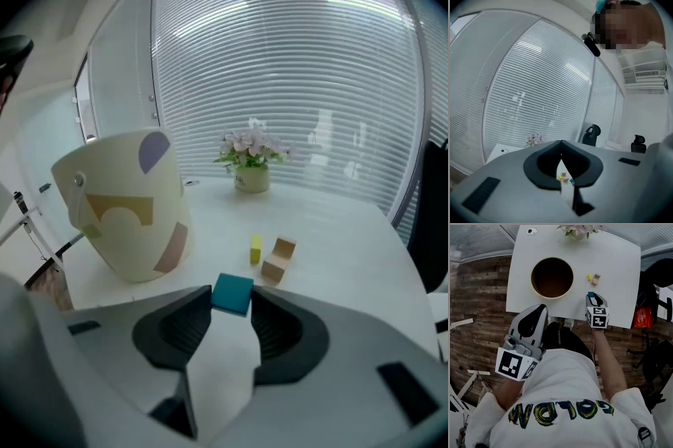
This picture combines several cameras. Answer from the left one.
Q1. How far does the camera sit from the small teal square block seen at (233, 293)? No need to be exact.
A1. About 4 in.

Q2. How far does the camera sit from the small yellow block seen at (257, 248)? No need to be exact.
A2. About 7 in.

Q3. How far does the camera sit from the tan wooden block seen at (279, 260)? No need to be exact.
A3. About 6 in.

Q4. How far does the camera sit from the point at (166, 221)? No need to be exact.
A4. About 7 in.

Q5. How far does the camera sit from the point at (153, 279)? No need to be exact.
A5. About 8 in.

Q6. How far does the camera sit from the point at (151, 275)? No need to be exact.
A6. About 7 in.

